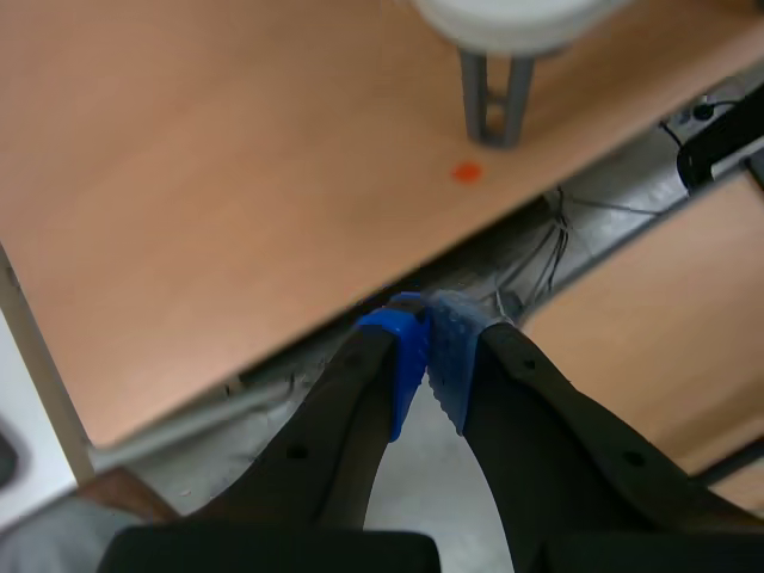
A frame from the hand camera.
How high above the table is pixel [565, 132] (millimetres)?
0 millimetres
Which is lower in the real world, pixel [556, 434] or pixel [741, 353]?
pixel [741, 353]
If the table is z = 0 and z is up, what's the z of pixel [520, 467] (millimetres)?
348 millimetres
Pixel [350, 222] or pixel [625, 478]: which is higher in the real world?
pixel [625, 478]
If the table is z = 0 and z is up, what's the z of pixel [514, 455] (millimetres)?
346 millimetres
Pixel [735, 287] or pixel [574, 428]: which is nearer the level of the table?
pixel [735, 287]
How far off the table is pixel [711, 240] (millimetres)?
25 millimetres
